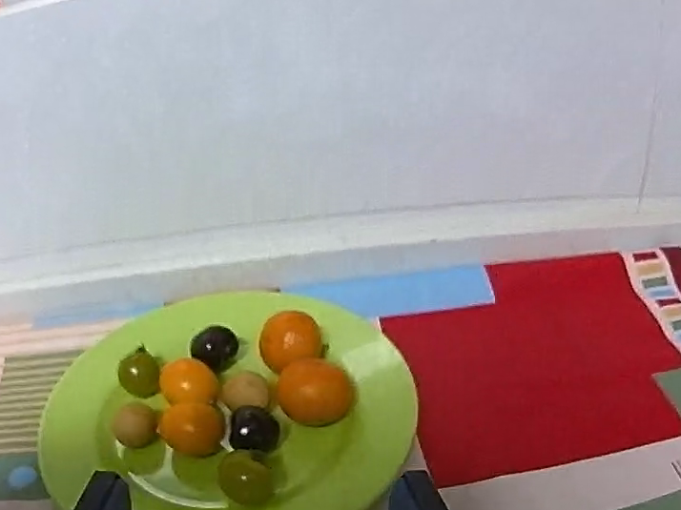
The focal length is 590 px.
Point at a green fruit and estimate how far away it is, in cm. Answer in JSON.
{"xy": [136, 369], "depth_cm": 35.3}
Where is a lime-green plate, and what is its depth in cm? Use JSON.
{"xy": [333, 472], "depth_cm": 29.0}
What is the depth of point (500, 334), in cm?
37.7
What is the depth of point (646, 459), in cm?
27.6
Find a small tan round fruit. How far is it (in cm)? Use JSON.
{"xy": [136, 420], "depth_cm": 32.2}
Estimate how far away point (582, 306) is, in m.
0.386
